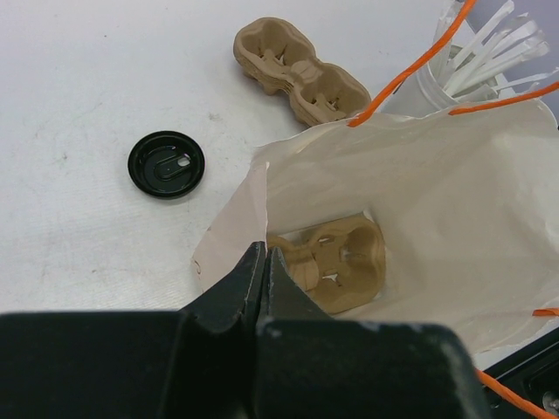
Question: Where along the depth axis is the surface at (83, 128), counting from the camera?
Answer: 0.429m

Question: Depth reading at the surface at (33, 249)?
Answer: 0.363m

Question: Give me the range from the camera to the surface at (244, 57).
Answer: 0.473m

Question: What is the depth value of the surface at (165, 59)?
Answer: 0.501m

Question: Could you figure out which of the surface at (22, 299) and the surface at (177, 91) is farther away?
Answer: The surface at (177, 91)

